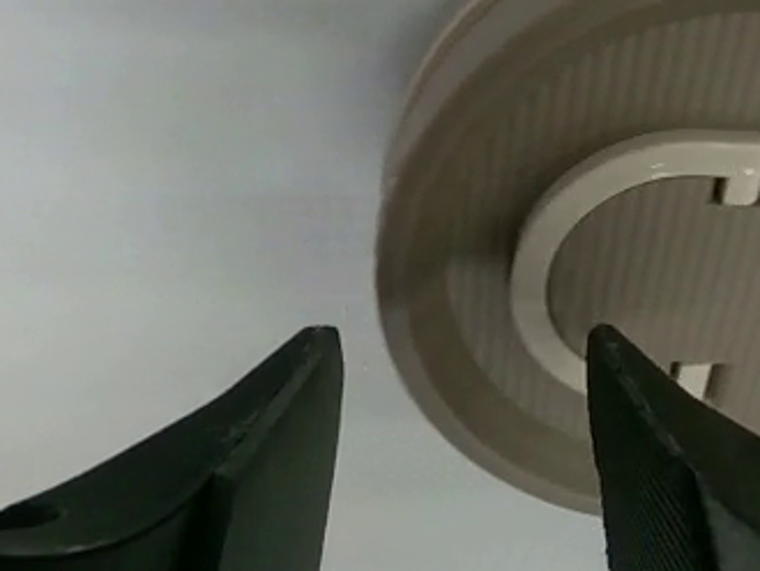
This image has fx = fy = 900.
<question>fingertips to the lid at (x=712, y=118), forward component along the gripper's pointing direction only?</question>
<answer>2.0 centimetres.</answer>
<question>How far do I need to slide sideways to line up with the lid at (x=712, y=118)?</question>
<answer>3.8 centimetres to the right.</answer>
